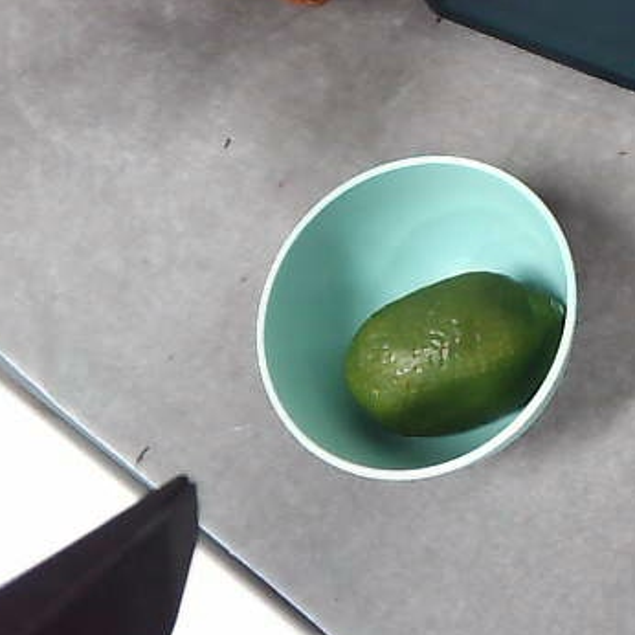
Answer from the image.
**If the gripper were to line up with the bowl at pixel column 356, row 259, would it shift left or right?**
Left

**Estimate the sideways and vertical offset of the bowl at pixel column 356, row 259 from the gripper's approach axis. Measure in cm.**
Left 2.9 centimeters, then down 3.4 centimeters

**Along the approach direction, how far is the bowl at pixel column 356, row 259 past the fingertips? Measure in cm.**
21.8 centimeters

